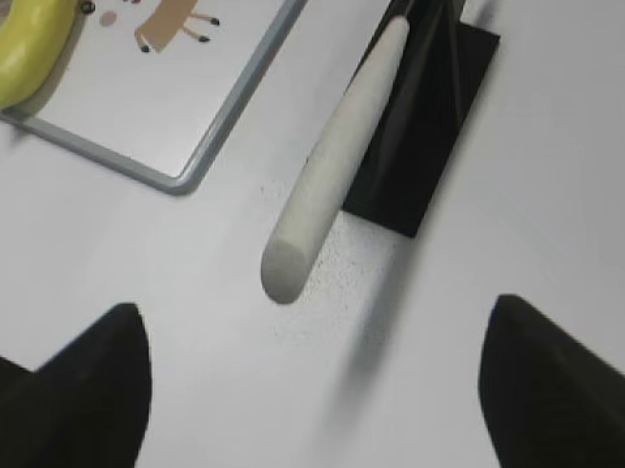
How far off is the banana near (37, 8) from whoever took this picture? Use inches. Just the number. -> 15.5
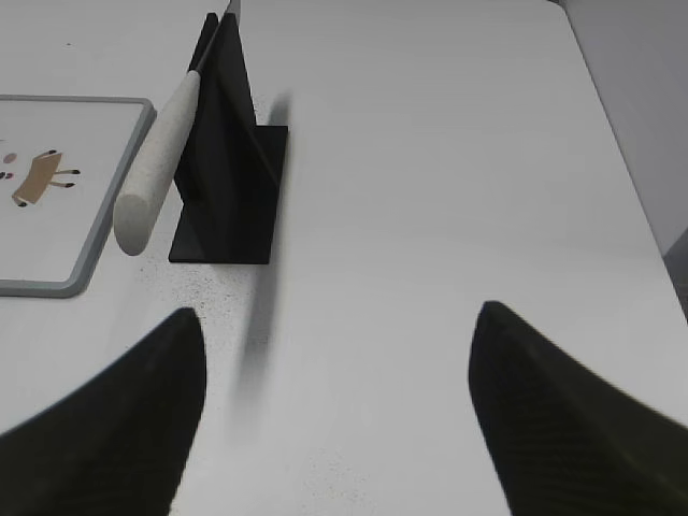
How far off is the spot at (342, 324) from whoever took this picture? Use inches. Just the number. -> 14.8
